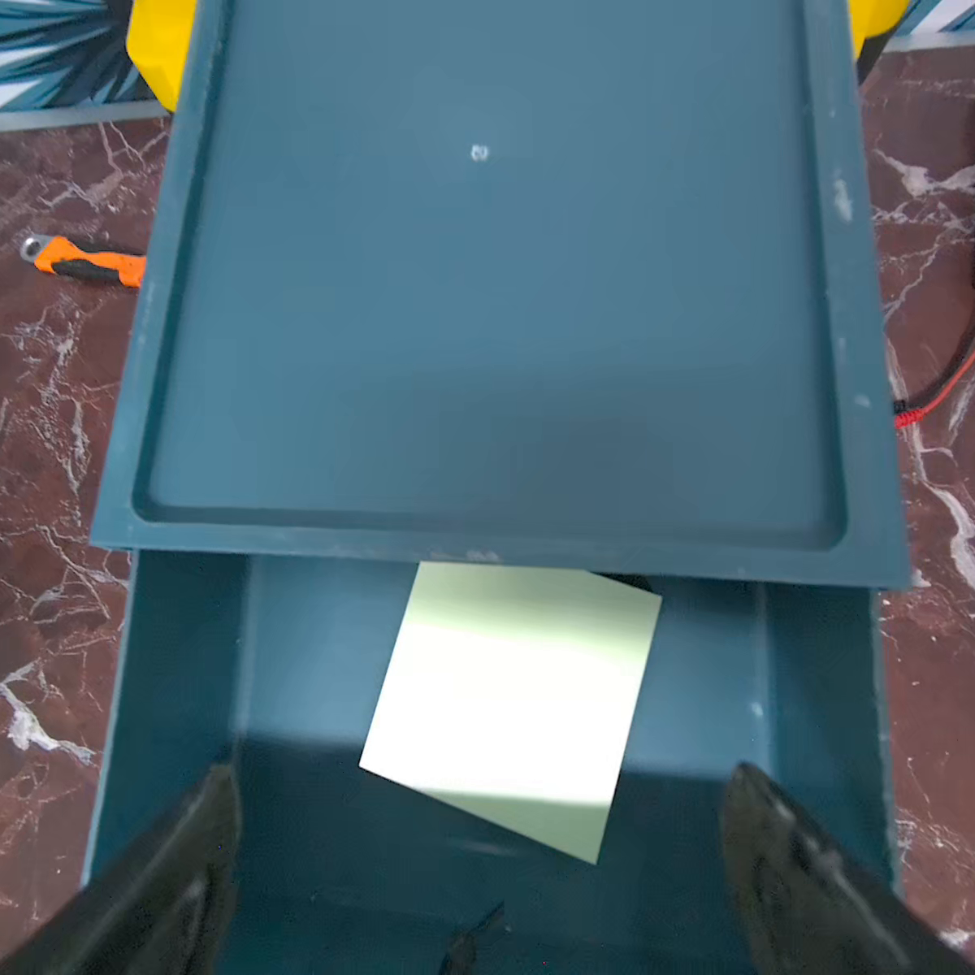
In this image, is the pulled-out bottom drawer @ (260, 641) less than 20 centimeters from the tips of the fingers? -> yes
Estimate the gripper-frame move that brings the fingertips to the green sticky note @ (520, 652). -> right 1.2 centimeters, then down 2.8 centimeters, then forward 6.3 centimeters
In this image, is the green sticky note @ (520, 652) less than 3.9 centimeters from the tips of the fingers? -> no
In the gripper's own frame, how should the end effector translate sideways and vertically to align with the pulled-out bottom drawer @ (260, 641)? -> left 7.9 centimeters, then down 4.8 centimeters
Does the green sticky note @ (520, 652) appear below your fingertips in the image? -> no
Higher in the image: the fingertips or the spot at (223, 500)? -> the spot at (223, 500)
